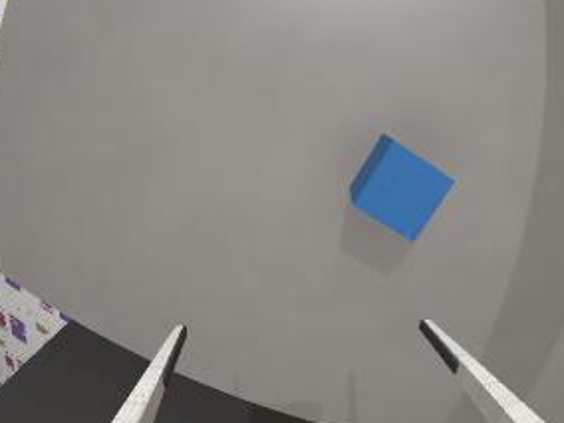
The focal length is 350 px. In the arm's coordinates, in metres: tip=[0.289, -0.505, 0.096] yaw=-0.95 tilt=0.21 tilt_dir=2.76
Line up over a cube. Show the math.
Cube: at (398, 187)
Spot straight below the gripper: (320, 219)
Offset right in the image: about 0.044 m
Offset up in the image: about 0.036 m
Image right, in the arm's axes = (cos(yaw), sin(yaw)) = (cos(-0.95), sin(-0.95)) = (0.582, -0.813)
Image up, in the arm's axes = (-sin(yaw), cos(yaw)) = (0.813, 0.582)
Move = offset right * image right + offset up * image up = 0.044 * (0.582, -0.813) + 0.036 * (0.813, 0.582) = (0.055, -0.015) m
Target = tip + move = (0.289, -0.505) + (0.055, -0.015) = (0.344, -0.520) m
Length of the move = sqrt(0.055^2 + (-0.015)^2) = 0.057 m
Lined up to begin with (within 0.02 m)? 0.057 >= 0.02, so no
